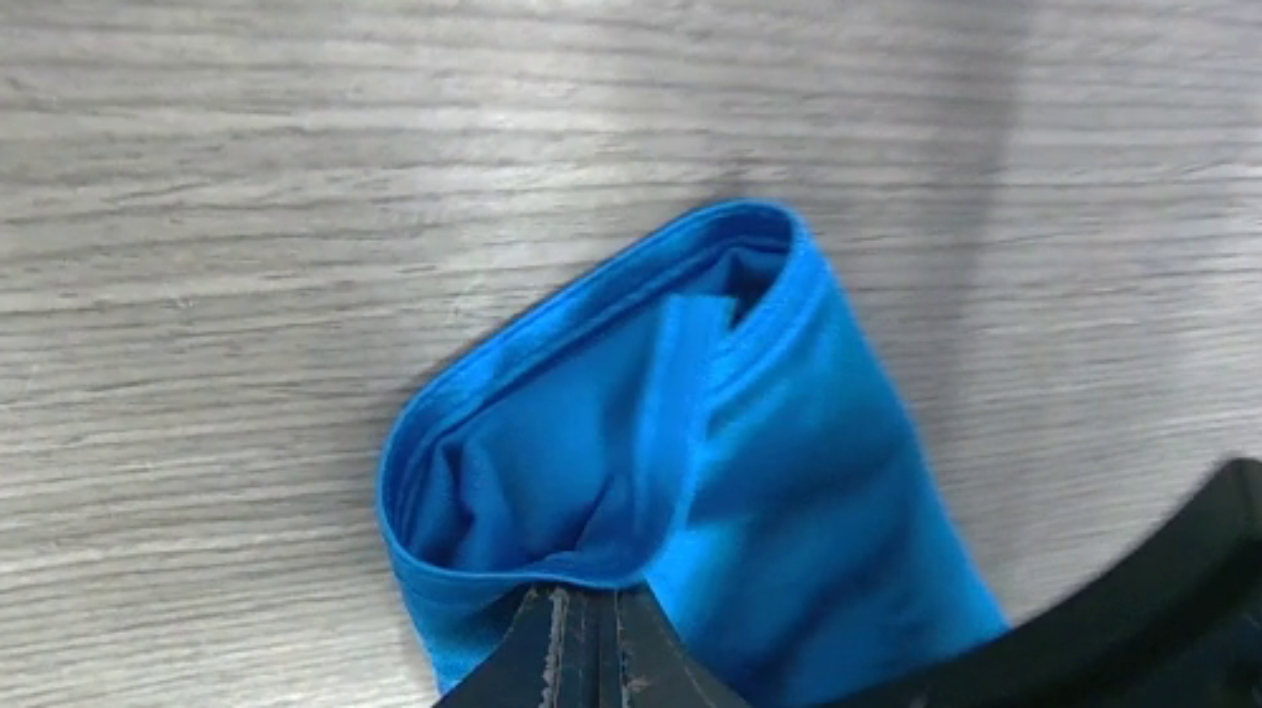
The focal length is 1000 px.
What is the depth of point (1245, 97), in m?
0.187
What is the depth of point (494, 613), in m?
0.148
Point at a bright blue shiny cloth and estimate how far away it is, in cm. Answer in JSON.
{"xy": [684, 428], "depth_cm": 15.2}
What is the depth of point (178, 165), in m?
0.122
